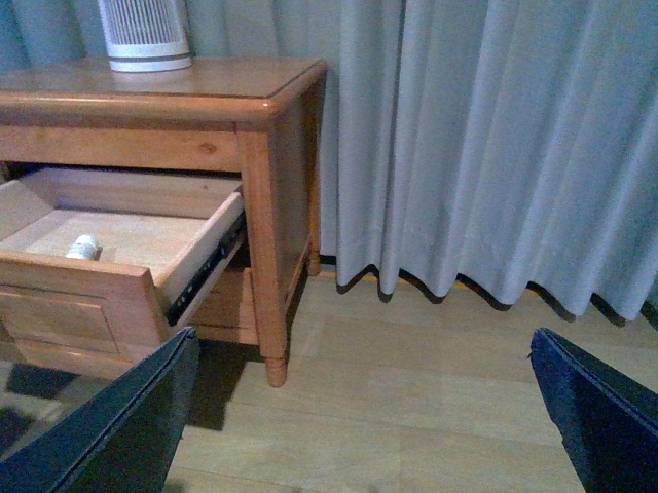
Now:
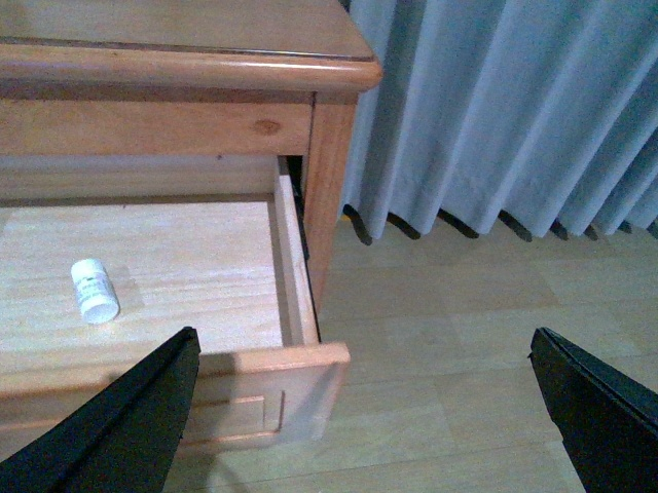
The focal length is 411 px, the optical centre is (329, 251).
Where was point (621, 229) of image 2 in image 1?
out of view
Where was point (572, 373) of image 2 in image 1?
on the gripper
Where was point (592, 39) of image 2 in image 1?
out of view
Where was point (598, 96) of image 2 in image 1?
out of view
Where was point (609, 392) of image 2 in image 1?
on the gripper
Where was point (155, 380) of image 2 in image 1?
on the gripper
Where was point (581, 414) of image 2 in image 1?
on the gripper
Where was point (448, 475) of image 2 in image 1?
out of view
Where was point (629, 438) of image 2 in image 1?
on the gripper
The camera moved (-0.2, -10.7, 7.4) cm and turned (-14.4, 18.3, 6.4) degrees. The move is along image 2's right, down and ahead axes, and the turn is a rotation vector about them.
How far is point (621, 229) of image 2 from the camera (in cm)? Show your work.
Same point in image 1: out of view, so can't triangulate
Estimated depth ≈ 107.9 cm
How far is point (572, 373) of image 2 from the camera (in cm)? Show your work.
Same point in image 1: it moves with the camera, so can't triangulate
Estimated depth ≈ 8.5 cm
